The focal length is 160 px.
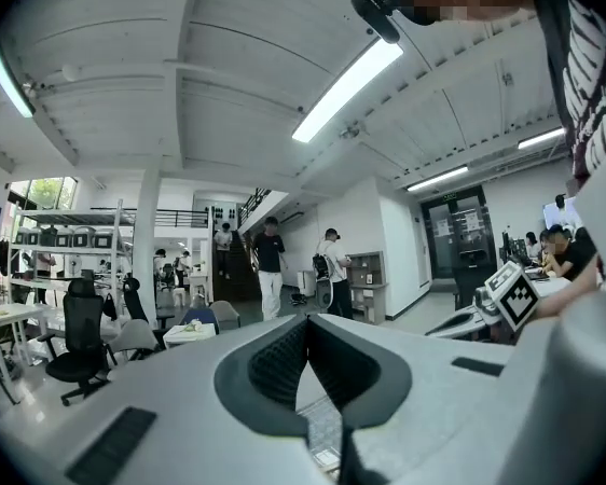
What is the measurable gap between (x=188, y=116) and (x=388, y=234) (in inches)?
137.15

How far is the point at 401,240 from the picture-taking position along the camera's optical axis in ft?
10.133

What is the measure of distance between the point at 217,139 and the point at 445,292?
560.7 centimetres

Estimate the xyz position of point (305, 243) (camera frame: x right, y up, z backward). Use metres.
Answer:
(0.077, -0.016, -4.638)

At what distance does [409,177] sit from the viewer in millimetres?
2915

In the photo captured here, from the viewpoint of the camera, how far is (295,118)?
156.5 centimetres

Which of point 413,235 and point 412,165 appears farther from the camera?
point 413,235

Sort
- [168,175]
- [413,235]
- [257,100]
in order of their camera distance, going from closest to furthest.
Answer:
[257,100]
[168,175]
[413,235]

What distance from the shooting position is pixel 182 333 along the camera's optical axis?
111.5 centimetres

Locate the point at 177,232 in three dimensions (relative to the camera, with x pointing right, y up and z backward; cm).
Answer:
(-461.5, 34.5, -510.6)

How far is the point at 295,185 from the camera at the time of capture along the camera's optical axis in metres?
2.938

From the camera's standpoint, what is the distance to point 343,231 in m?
3.547

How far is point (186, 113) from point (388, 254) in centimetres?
356.9

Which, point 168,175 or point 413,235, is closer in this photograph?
point 168,175

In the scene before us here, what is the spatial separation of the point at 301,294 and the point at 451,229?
439.7 centimetres

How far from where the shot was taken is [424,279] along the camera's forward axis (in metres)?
3.639

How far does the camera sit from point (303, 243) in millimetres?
4717

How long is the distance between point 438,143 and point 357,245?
2343 mm

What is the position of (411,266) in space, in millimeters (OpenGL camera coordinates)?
(2401, -554, -3221)

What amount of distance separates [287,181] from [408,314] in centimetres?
342.7

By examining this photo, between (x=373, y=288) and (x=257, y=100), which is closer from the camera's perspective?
(x=257, y=100)

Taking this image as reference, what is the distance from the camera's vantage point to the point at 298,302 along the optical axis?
3426mm

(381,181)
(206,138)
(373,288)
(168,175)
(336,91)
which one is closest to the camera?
(336,91)
